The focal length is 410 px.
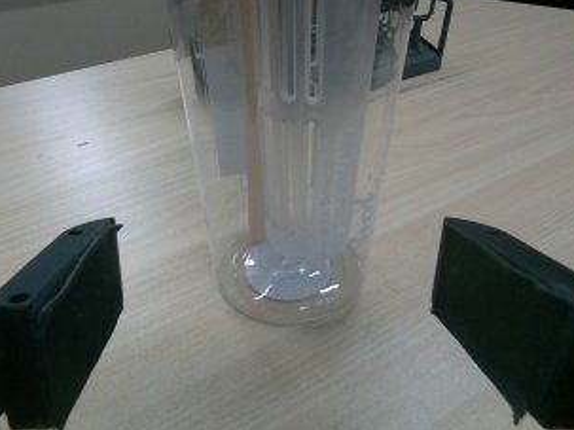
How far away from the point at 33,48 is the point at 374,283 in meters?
1.579

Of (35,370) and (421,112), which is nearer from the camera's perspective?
(35,370)

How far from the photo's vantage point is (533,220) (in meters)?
0.232

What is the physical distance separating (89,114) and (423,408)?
13.45 inches

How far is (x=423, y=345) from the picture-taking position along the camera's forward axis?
170 millimetres

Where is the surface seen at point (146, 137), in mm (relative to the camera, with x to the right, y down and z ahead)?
(-111, -62, 316)

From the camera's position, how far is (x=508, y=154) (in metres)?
0.287

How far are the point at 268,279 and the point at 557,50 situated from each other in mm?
456

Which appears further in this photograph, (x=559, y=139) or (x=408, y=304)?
(x=559, y=139)

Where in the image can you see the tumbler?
[288,154]

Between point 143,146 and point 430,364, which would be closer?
point 430,364

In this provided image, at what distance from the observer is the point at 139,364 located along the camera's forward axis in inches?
6.24

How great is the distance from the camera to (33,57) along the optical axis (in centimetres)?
134.3

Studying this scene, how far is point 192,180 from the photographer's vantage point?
26.7cm

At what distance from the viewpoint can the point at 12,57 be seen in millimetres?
1312

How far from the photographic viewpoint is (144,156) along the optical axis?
0.293m

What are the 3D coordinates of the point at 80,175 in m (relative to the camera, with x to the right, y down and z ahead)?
(-0.144, -0.028, 0.272)
